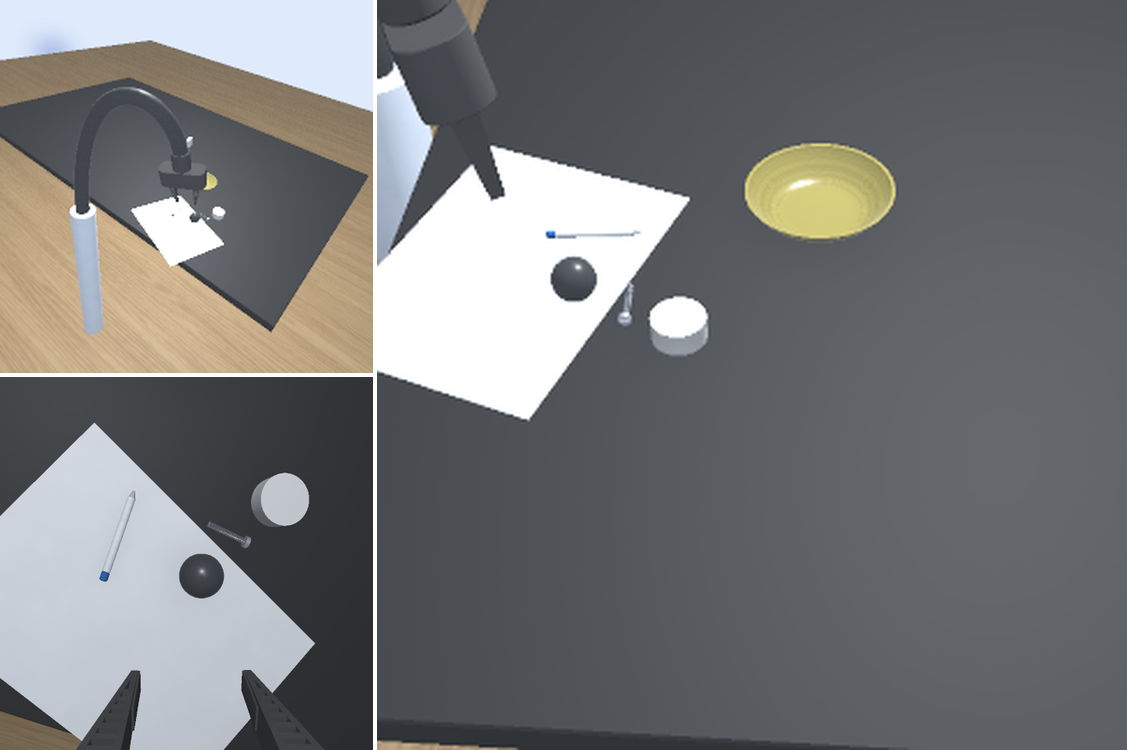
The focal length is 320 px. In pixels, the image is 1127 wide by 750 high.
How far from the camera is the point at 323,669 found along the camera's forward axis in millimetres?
336

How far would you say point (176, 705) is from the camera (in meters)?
0.304

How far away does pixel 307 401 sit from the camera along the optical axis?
0.316 metres

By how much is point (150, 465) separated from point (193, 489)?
4.5cm

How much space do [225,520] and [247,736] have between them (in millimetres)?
219

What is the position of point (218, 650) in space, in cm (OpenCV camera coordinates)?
(3.1, 8.5, 31.0)

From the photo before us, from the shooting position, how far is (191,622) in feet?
0.993

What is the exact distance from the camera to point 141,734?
0.299m

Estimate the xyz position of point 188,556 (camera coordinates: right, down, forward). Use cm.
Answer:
(0.2, -0.7, 29.9)

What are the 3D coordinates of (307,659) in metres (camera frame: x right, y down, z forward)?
(0.125, 0.099, 0.331)

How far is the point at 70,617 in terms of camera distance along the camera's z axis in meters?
0.279

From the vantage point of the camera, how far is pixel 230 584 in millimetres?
309

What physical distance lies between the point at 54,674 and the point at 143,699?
85 millimetres

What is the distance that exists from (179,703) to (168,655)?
0.161 feet

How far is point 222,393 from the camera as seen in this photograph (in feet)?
0.975

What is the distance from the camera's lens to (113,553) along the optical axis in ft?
0.908

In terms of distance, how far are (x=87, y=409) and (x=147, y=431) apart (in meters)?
0.055
